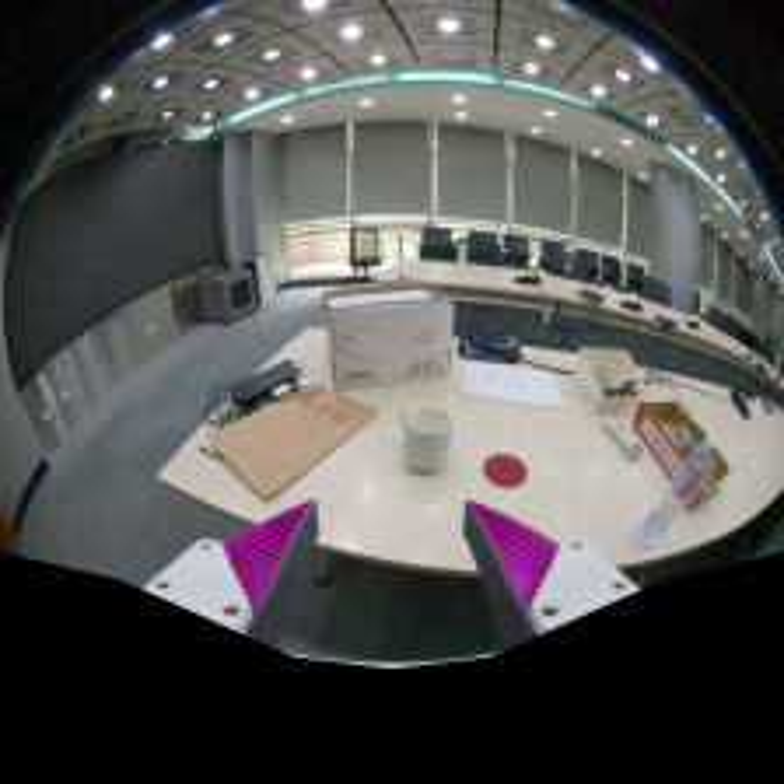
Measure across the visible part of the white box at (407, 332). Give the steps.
Physical span ≈ 31.3 cm
Endpoints: (331, 341), (453, 328)
Apparent span = √((453 - 331)² + (341 - 328)²) = 123 px
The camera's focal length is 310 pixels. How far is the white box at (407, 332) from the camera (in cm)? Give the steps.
Depth = focal length · physical span / apparent span = 310 · 31.3 / 123 = 78.9 cm
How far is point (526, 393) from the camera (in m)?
0.79
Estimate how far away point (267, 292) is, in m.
3.91
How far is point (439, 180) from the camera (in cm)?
425.9
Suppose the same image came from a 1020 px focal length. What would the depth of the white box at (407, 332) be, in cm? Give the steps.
Depth = focal length · physical span / apparent span = 1020 · 31.3 / 123 = 259.6 cm
